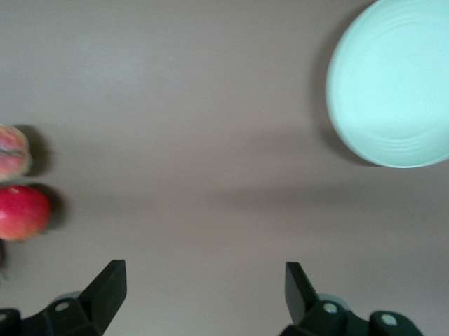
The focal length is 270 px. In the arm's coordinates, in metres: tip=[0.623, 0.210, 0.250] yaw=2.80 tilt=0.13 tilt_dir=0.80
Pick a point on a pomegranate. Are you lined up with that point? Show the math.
Pomegranate: at (21, 211)
Where the gripper would land: (226, 170)
Offset right in the image: about -0.281 m
Offset up in the image: about -0.044 m
Image right, in the arm's axes = (cos(yaw), sin(yaw)) = (cos(2.80), sin(2.80)) = (-0.942, 0.335)
Image up, in the arm's axes = (-sin(yaw), cos(yaw)) = (-0.335, -0.942)
Move = offset right * image right + offset up * image up = -0.281 * (-0.942, 0.335) + (-0.044) * (-0.335, -0.942) = (0.279, -0.053) m
Goal = tip + move = (0.623, 0.210) + (0.279, -0.053) = (0.902, 0.157) m
Length of the move = sqrt(0.279^2 + (-0.053)^2) = 0.284 m
Lined up (within 0.02 m)? 0.284 >= 0.02, so no
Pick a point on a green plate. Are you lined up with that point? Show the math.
Green plate: at (393, 84)
Where the gripper would land: (226, 170)
Offset right in the image: about 0.227 m
Offset up in the image: about 0.121 m
Image right, in the arm's axes = (cos(yaw), sin(yaw)) = (cos(2.80), sin(2.80)) = (-0.942, 0.335)
Image up, in the arm's axes = (-sin(yaw), cos(yaw)) = (-0.335, -0.942)
Move = offset right * image right + offset up * image up = 0.227 * (-0.942, 0.335) + 0.121 * (-0.335, -0.942) = (-0.254, -0.038) m
Goal = tip + move = (0.623, 0.210) + (-0.254, -0.038) = (0.369, 0.172) m
Length of the move = sqrt((-0.254)^2 + (-0.038)^2) = 0.257 m
Lined up (within 0.02 m)? 0.257 >= 0.02, so no
